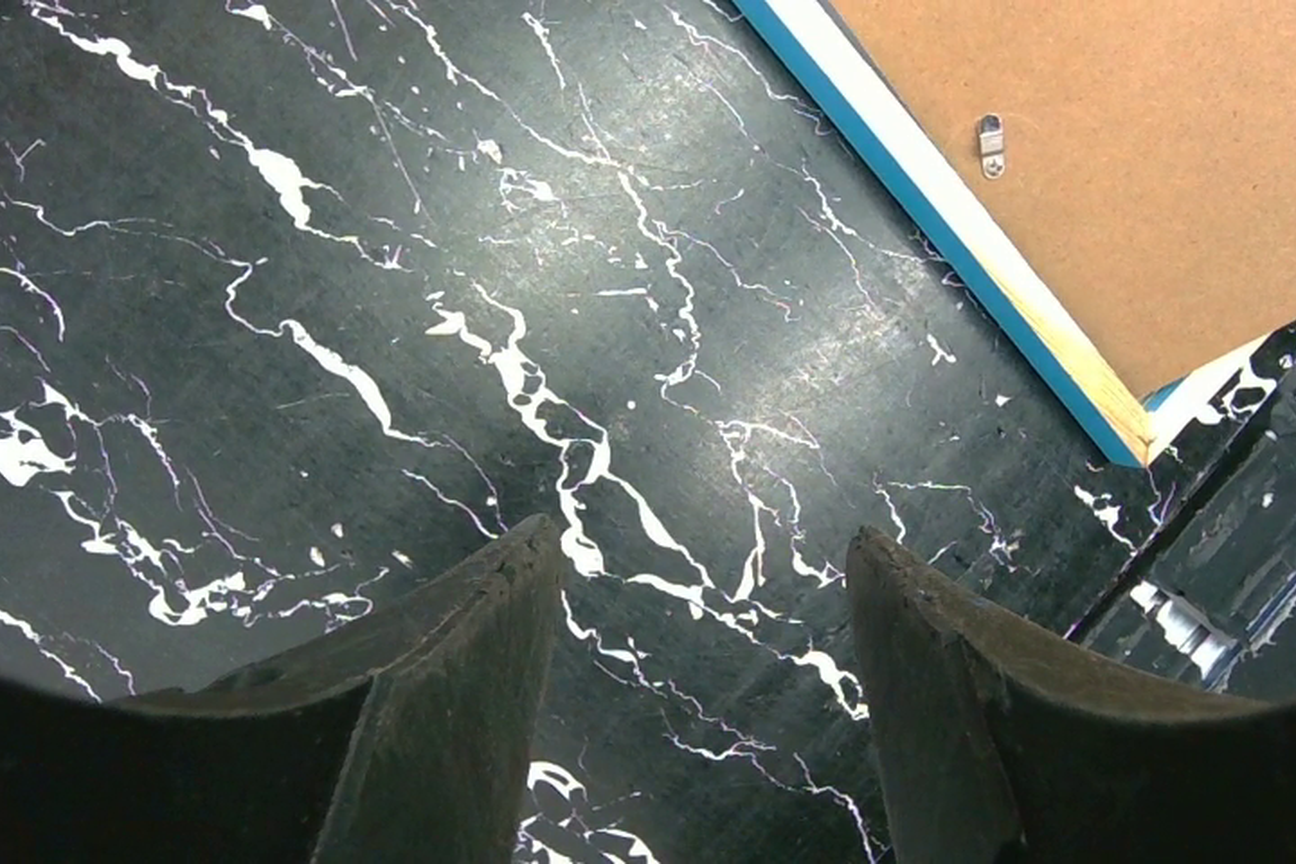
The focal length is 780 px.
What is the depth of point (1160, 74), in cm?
25.7
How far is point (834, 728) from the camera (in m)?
0.319
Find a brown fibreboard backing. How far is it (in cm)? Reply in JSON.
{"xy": [1239, 134], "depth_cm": 26.0}
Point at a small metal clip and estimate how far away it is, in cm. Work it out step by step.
Position in the image: (989, 126)
Opposite edges: (988, 114), (994, 178)
Apparent size = sqrt((994 - 988)^2 + (178 - 114)^2) = 64 px
Actual size ≈ 2.3 cm
Distance from the camera = focal length * actual size / apparent size = 780 * 2.3 / 64 = 28.0 cm
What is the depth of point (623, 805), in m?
0.304
